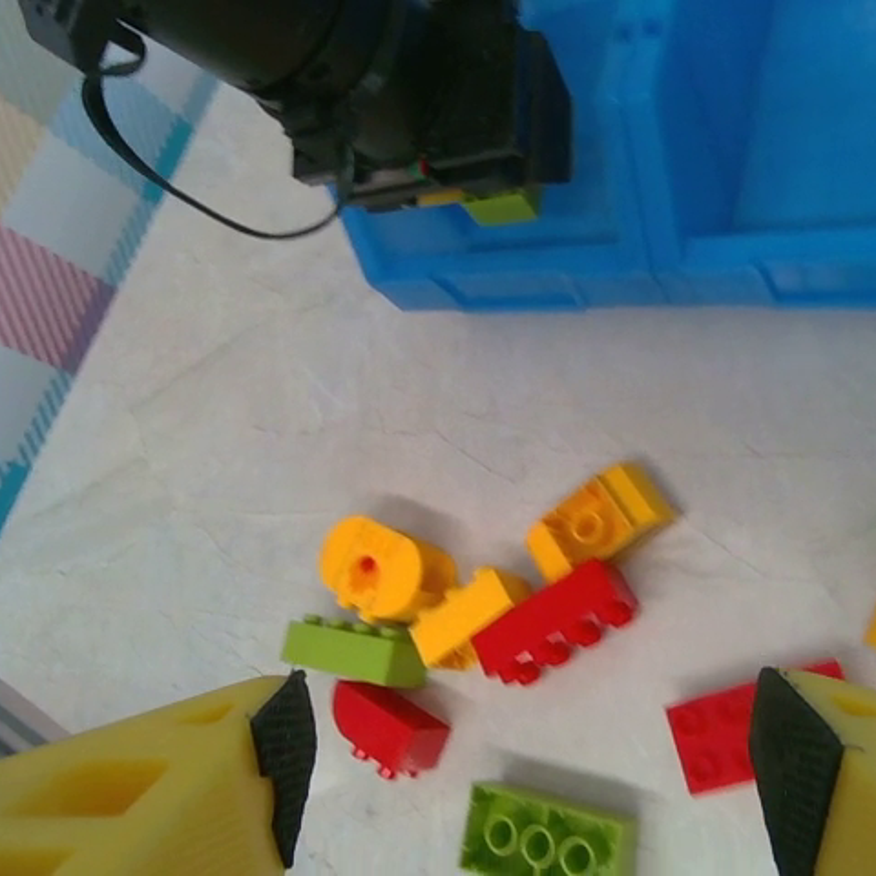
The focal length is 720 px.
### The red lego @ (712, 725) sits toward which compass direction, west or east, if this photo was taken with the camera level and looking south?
west

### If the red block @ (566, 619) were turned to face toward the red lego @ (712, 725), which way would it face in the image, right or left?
right

